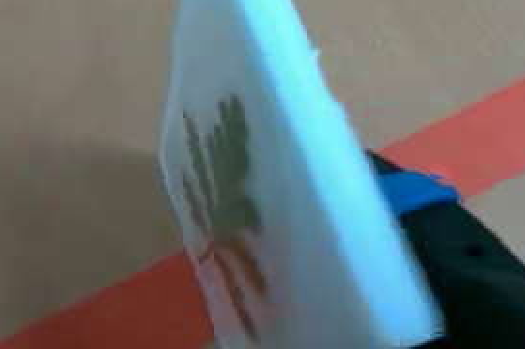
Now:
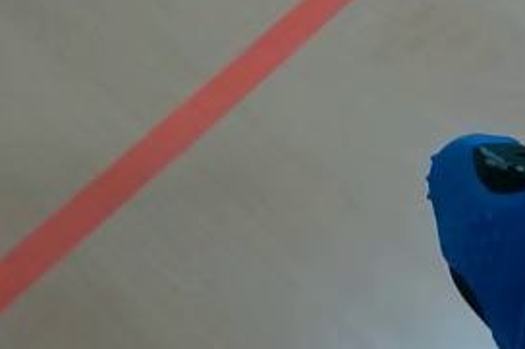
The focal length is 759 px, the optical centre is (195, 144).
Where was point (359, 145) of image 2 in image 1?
out of view
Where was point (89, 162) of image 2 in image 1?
hidden
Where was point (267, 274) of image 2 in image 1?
out of view
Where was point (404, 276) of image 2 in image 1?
out of view
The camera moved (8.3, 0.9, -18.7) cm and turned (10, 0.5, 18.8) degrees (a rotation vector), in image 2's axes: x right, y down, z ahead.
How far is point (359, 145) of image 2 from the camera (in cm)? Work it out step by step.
Match in image 1: out of view, so can't triangulate
Depth ~ 36.9 cm
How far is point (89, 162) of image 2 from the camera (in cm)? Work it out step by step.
Match in image 1: hidden, so can't triangulate
Depth ~ 37.4 cm
